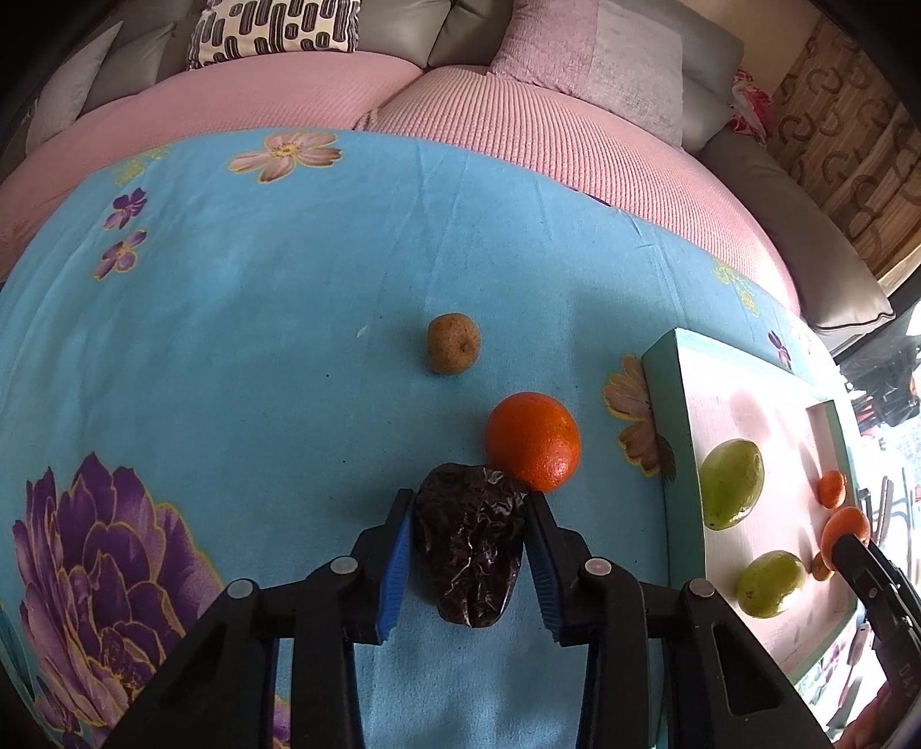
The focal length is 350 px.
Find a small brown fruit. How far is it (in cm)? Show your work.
Location: (452, 341)
Endpoints: (453, 313), (453, 374)
Size in pixels = 374 - 313 = 61 px
Actual size: about 2.6 cm
Distance from the camera = focal length * actual size / size in pixels = 350 * 2.6 / 61 = 14.9 cm
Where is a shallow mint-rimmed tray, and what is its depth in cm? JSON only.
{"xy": [711, 393], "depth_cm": 19.5}
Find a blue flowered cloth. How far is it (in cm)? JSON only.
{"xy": [219, 393], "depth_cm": 12.2}
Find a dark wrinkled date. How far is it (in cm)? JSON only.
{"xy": [468, 518], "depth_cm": 10.3}
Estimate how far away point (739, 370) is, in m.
0.194
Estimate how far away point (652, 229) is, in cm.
26.9
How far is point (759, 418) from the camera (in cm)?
20.4
